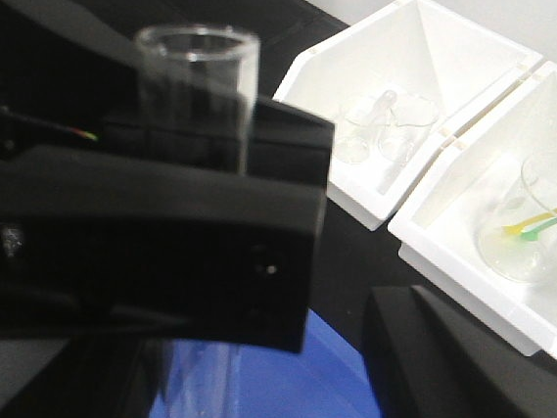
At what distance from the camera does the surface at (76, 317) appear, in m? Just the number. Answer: 0.079
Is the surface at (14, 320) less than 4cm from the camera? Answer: No.
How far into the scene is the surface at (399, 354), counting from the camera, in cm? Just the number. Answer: 8.7
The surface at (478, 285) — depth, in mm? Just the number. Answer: 383
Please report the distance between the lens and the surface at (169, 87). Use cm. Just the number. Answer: 8.5
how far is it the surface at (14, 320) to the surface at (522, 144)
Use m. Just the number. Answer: 0.516
